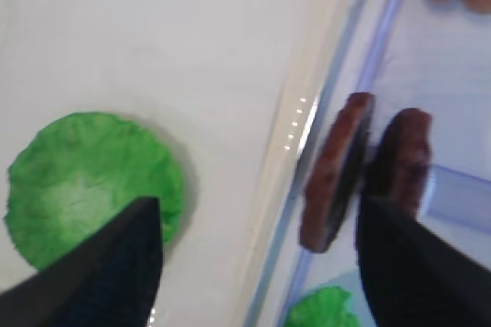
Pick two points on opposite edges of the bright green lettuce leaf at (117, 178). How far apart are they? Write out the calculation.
Actual size ≈ 11.8 cm
Opposite edges: (8, 200), (179, 167)
Apparent size = √((179 − 8)² + (200 − 167)²) = 174 px
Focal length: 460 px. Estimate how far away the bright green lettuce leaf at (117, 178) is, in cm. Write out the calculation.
Depth = focal length × actual size ÷ apparent size = 460 × 11.8 ÷ 174 = 31.2 cm
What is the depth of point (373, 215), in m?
0.109
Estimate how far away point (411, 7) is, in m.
0.297
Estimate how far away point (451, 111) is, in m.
0.300
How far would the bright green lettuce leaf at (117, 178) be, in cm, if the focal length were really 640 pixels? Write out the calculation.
Depth = focal length × actual size ÷ apparent size = 640 × 11.8 ÷ 174 = 43.4 cm
